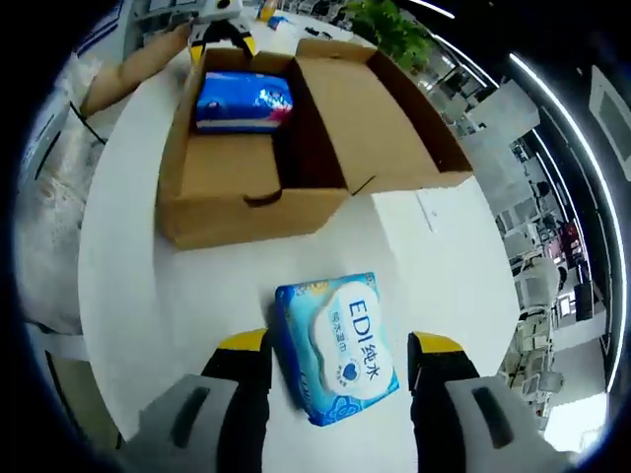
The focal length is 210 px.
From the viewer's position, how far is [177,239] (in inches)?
5.81

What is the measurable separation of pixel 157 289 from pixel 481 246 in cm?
73.6

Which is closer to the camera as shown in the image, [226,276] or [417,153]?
[226,276]

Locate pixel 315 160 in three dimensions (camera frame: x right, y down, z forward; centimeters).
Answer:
(-1.9, -8.8, 21.6)

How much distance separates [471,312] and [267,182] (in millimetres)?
490

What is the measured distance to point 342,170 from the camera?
0.593ft

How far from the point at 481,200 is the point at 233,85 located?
91.9 cm

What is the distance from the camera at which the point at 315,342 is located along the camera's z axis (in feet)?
0.50

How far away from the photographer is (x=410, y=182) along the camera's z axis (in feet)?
0.63

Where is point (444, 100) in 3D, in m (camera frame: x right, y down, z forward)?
(2.757, -3.471, 3.698)

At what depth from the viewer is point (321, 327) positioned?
0.16m

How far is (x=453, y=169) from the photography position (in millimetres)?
220

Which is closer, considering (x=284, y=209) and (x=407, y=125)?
(x=284, y=209)

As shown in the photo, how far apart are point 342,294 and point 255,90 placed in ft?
0.92

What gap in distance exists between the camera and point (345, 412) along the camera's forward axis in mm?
143

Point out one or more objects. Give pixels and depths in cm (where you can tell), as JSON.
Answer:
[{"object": "white table", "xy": [128, 286]}, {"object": "small white tag", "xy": [426, 210], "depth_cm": 40.7}]

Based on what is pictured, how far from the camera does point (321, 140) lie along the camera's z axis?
20.3cm

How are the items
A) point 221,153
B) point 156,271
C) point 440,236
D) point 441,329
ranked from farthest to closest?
point 440,236
point 441,329
point 221,153
point 156,271
